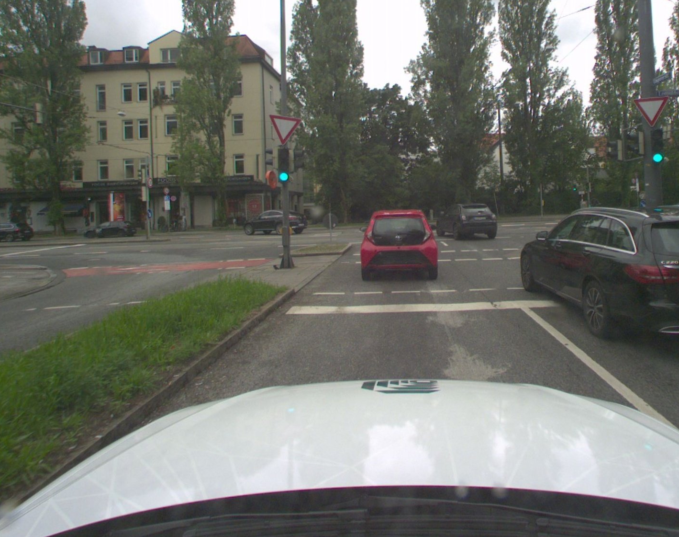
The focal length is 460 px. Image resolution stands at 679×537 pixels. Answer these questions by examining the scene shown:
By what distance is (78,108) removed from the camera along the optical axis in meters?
48.1

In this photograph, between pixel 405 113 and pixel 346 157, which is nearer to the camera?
pixel 346 157

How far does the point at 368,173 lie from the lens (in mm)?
48611

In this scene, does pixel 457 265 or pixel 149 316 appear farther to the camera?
pixel 457 265

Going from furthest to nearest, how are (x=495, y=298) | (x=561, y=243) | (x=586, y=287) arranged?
(x=495, y=298) → (x=561, y=243) → (x=586, y=287)

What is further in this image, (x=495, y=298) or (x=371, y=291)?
(x=371, y=291)

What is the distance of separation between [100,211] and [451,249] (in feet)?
168

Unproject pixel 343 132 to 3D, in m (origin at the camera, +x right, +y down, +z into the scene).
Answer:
(0.53, -12.58, 42.78)

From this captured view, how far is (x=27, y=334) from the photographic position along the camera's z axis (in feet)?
22.7

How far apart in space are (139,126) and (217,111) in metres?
16.0

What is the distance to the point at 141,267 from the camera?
15.3 meters

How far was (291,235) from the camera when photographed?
2811cm

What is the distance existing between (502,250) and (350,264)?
219 inches

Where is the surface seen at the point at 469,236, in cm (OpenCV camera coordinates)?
(537, -127, 1850)

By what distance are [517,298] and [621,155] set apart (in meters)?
8.05

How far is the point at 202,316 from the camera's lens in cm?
554

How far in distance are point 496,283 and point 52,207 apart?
49783 mm

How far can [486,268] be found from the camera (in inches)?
429

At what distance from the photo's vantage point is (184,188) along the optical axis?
145ft

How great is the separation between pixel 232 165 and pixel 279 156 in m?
7.52

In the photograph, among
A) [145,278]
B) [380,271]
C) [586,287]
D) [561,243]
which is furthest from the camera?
[145,278]

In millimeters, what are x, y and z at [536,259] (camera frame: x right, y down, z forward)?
(3166, -131, 7152)

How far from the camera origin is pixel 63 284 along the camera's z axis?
40.7ft
